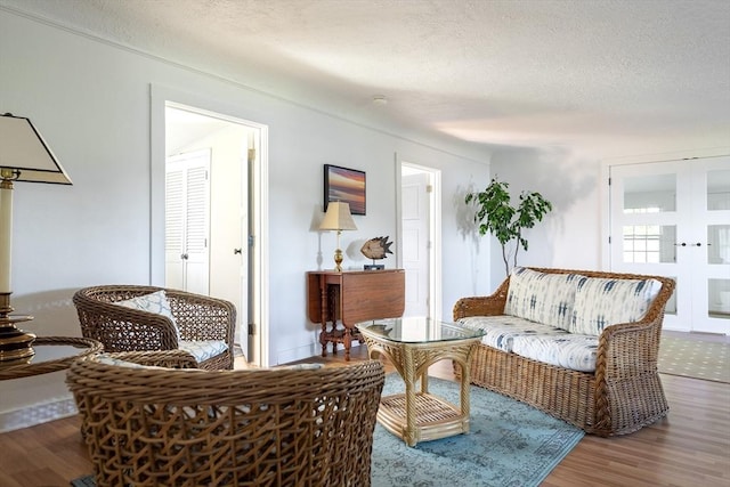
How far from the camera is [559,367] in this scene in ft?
8.23

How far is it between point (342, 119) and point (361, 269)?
133 cm

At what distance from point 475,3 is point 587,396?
200cm

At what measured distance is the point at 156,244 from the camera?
2936mm

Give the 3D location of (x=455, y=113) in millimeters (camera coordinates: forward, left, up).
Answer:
(4480, -834, 1196)

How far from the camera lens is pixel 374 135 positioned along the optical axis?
15.3 ft

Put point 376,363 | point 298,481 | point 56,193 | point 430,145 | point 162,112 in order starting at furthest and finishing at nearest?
1. point 430,145
2. point 162,112
3. point 56,193
4. point 376,363
5. point 298,481

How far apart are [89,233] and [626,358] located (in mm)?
2850

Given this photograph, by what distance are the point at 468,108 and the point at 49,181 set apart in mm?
3427

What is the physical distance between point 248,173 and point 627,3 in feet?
8.66

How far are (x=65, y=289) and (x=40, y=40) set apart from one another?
1.28 meters

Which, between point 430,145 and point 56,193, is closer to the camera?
point 56,193

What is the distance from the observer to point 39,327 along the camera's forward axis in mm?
2459

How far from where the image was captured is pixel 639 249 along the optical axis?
5.70 meters

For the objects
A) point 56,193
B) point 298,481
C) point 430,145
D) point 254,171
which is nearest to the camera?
point 298,481

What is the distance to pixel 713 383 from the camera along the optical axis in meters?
3.22

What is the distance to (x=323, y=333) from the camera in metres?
3.92

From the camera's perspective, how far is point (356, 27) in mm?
2693

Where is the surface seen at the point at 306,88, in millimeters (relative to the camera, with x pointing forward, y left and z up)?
(3721, 449, 1185)

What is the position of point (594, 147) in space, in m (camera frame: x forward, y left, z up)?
(5.90, -2.78, 1.16)

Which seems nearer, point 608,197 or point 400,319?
point 400,319

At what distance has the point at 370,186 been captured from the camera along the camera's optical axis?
4586 millimetres

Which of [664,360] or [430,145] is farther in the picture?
[430,145]
